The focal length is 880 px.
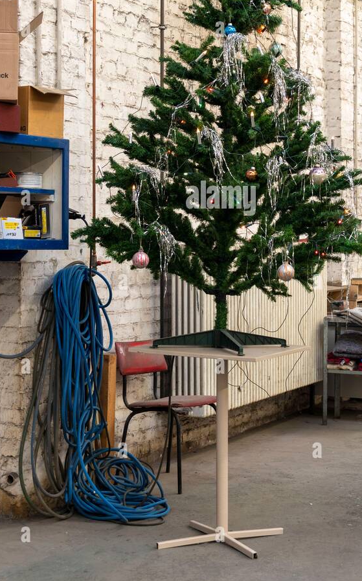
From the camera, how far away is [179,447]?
467 cm

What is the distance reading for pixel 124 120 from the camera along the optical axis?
5.20 meters

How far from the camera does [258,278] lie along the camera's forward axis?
4.07 metres

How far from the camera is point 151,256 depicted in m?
4.12

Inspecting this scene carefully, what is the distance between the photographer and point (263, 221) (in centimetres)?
398

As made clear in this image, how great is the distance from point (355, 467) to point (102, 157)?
2424mm

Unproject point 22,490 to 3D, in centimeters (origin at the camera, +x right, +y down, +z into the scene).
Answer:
(-75, 95, 433)

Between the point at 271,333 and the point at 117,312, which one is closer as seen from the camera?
the point at 117,312

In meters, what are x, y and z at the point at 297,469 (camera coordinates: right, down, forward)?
(0.71, 1.08, 5.41)

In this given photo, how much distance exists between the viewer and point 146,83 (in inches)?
211

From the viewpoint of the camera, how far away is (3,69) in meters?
3.77

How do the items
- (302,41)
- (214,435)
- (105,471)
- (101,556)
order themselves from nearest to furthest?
1. (101,556)
2. (105,471)
3. (214,435)
4. (302,41)

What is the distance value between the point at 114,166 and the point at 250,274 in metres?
0.80

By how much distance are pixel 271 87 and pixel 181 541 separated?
6.86 feet

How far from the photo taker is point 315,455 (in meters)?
5.79

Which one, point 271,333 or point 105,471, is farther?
point 271,333

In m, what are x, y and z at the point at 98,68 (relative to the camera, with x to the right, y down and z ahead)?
(-0.47, -1.25, 4.96)

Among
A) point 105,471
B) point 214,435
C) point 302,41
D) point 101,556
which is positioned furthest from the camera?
point 302,41

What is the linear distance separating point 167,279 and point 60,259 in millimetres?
1078

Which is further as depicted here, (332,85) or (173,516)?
(332,85)

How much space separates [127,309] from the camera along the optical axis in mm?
5286

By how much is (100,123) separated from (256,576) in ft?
8.65

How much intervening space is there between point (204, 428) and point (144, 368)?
3.93 ft
